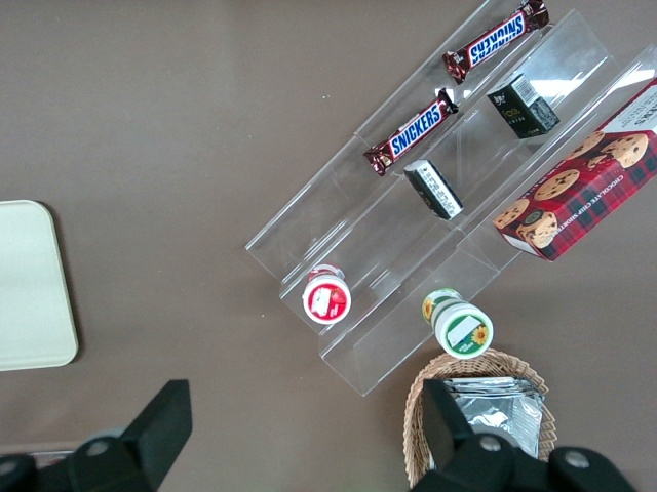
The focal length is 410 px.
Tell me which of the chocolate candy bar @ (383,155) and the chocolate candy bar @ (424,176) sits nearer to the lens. the chocolate candy bar @ (424,176)
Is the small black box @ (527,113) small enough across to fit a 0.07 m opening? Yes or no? yes
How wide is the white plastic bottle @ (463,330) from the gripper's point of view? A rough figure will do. 0.05 m
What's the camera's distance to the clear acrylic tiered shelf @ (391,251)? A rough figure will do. 0.61 m
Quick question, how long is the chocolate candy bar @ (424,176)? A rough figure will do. 0.07 m
